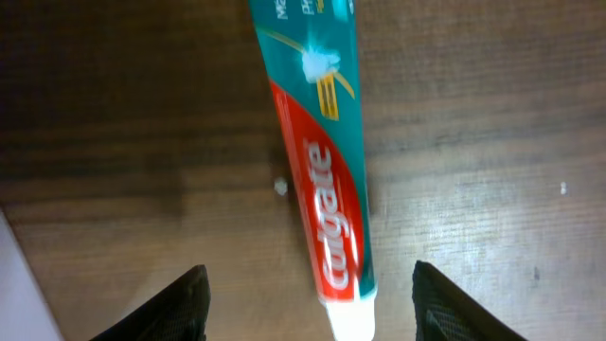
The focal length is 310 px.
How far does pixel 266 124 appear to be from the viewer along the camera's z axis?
0.335ft

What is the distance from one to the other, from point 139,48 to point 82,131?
35 mm

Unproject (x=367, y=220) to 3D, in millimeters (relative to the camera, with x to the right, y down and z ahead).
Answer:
(21, 16, 97)

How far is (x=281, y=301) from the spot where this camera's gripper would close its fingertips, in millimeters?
39

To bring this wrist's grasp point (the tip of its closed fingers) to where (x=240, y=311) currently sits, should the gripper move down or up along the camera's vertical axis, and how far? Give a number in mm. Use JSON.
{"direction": "down", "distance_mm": 25}

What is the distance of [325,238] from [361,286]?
0.070 feet

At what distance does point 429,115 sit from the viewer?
10.1cm

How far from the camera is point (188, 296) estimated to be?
3.11 inches

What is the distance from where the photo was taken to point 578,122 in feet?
0.333

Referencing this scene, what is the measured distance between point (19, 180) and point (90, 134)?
3.4 centimetres

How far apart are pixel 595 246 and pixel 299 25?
0.138m

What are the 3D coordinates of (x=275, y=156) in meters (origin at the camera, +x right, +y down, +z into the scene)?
(-0.009, -0.004, 0.106)

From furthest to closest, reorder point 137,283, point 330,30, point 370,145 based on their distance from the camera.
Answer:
1. point 137,283
2. point 370,145
3. point 330,30

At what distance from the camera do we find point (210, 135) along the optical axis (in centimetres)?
10.4

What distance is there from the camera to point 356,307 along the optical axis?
0.104 m

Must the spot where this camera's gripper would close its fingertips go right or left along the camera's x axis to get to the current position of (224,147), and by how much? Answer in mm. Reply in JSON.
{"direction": "left", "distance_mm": 26}

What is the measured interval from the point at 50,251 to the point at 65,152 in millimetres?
44

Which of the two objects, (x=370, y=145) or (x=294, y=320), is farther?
(x=294, y=320)

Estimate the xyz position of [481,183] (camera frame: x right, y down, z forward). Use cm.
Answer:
(6.5, 0.5, 10.9)

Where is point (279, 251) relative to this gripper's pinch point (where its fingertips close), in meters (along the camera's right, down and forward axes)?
(-0.008, -0.003, 0.024)

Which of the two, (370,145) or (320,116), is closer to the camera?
(320,116)

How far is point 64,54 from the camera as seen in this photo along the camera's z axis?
0.312 ft

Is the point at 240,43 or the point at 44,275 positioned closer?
the point at 240,43

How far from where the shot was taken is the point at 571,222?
0.374ft

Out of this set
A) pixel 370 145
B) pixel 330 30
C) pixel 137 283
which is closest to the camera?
pixel 330 30

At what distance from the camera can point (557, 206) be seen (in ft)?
0.367

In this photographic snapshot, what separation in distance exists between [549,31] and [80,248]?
0.180 m
